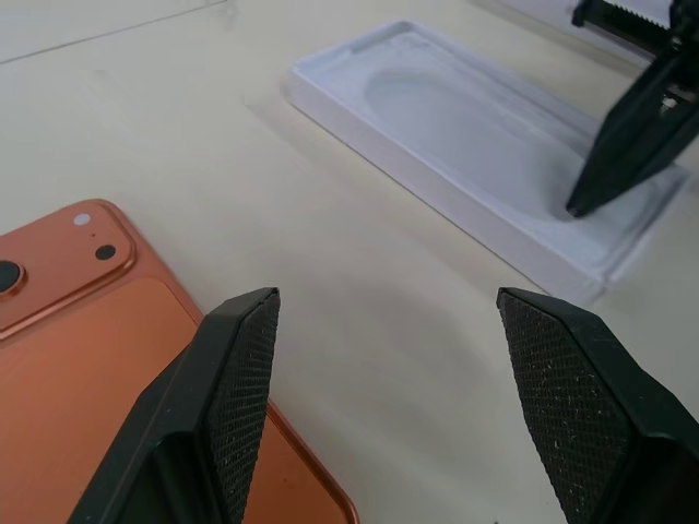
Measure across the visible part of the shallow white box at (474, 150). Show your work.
Actual size ≈ 19.7 cm
Edges: (313, 57), (641, 246)
Size in the image = √((641 − 313)² + (246 − 57)²) = 379 px
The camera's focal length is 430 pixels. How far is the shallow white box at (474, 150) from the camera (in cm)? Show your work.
Distance = focal length × actual size ÷ size in the image = 430 × 19.7 ÷ 379 = 22.4 cm
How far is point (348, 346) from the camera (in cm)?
15.6
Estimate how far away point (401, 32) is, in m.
0.290
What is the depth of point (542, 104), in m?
0.252
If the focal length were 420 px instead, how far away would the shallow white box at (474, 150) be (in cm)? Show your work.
Distance = focal length × actual size ÷ size in the image = 420 × 19.7 ÷ 379 = 21.8 cm
